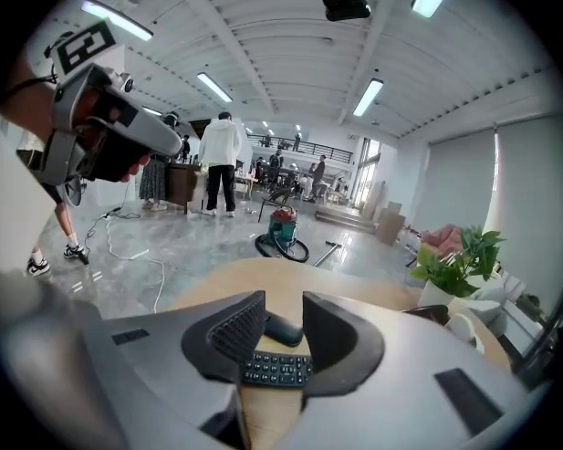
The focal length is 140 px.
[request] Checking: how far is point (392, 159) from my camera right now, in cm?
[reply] Approximately 319.3cm.
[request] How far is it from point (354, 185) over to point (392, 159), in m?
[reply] Approximately 1.739m.
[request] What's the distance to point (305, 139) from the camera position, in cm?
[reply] Approximately 473.3cm.
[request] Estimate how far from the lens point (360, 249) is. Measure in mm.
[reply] Approximately 2022mm.
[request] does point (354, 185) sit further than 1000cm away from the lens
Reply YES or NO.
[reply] NO.
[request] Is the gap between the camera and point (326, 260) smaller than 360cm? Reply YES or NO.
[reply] YES.
